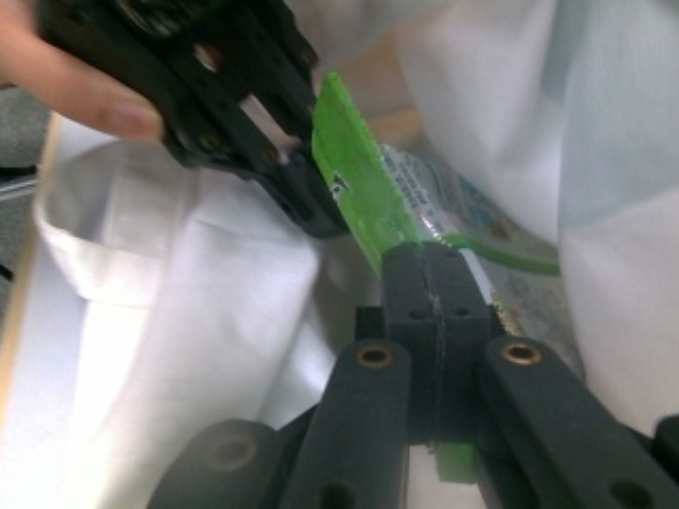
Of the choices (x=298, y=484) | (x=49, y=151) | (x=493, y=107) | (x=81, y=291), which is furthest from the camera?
(x=49, y=151)

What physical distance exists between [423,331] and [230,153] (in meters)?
0.12

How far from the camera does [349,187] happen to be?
0.414ft

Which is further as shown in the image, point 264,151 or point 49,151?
point 49,151

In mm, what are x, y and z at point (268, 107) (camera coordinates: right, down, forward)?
(-29, -60, 191)

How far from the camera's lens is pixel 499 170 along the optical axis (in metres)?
0.17

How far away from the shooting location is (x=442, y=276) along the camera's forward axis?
9.1 centimetres

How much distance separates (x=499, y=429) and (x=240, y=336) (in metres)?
0.12

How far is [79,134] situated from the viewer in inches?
12.50

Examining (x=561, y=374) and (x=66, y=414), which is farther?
(x=66, y=414)

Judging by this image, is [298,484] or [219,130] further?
[219,130]

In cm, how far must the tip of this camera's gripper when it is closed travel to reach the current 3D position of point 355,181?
3.2

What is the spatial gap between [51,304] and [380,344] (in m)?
0.23

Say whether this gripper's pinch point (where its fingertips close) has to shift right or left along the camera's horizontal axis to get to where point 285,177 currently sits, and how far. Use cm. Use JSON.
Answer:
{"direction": "left", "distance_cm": 3.9}

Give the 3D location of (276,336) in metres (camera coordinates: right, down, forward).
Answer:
(-0.023, 0.030, 0.175)

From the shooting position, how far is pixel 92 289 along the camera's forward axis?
20.0 cm

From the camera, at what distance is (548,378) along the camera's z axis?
2.52 inches

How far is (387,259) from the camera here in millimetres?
101

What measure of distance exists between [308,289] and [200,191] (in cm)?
7.1

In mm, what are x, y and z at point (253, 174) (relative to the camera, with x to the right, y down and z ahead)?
(-32, -30, 180)

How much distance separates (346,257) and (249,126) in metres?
0.07

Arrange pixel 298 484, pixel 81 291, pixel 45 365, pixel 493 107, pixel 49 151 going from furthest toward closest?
1. pixel 49 151
2. pixel 45 365
3. pixel 81 291
4. pixel 493 107
5. pixel 298 484

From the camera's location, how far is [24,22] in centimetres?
15.1

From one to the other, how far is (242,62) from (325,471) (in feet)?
0.55

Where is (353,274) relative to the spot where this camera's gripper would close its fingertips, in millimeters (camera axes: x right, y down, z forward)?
(-11, 3, 102)

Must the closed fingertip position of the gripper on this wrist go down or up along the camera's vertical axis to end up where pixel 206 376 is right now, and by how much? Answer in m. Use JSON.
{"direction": "down", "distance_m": 0.035}

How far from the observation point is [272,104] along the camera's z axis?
0.623 ft
